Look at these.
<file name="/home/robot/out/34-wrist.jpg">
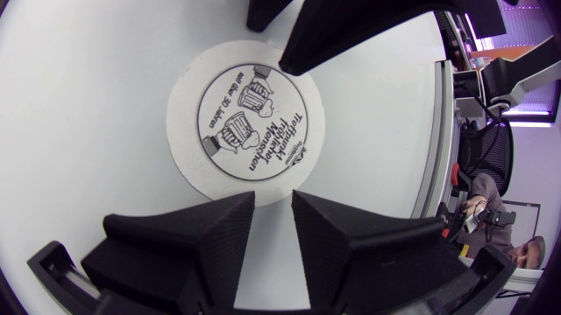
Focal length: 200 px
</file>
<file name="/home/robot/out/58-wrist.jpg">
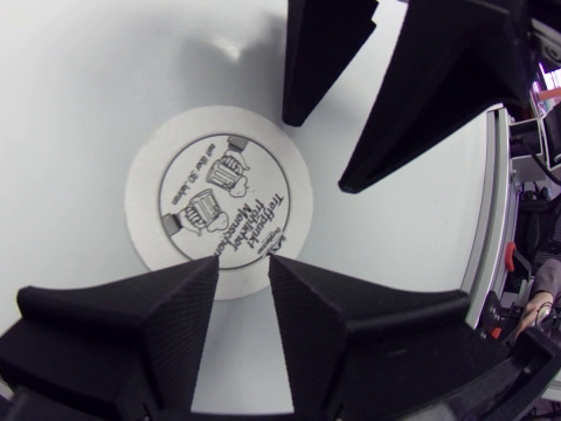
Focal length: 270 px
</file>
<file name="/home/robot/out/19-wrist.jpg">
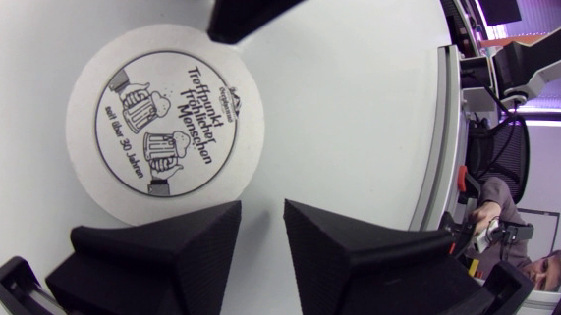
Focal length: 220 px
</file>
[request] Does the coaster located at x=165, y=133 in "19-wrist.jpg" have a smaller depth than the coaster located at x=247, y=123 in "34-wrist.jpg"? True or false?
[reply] True.
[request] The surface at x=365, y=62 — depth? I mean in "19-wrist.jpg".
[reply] Roughly 16.5 centimeters.
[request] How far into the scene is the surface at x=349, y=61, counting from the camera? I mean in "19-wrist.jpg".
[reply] Roughly 15.4 centimeters.
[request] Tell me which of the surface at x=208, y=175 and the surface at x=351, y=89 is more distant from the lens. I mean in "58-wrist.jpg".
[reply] The surface at x=351, y=89.
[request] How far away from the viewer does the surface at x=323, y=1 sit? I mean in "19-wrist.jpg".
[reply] Roughly 13.9 centimeters.
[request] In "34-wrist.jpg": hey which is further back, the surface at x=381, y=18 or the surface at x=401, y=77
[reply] The surface at x=401, y=77.
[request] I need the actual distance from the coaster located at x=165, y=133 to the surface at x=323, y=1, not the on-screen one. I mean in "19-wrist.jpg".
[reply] Roughly 14.7 centimeters.
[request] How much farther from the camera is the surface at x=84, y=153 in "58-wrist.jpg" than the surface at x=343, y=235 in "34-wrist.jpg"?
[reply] 5.9 centimeters.
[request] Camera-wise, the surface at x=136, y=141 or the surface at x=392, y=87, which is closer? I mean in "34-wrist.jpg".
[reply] The surface at x=136, y=141.
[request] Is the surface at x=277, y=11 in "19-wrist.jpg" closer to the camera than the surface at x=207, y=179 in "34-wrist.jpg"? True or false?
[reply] True.
